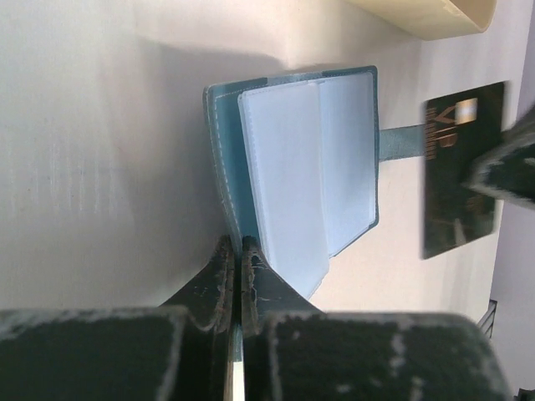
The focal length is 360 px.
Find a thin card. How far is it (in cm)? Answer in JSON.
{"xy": [463, 114], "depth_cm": 18.9}
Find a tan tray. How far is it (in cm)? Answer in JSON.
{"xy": [434, 18], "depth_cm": 21.2}
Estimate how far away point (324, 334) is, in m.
0.033
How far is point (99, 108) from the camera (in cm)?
10.9
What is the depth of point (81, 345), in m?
0.032
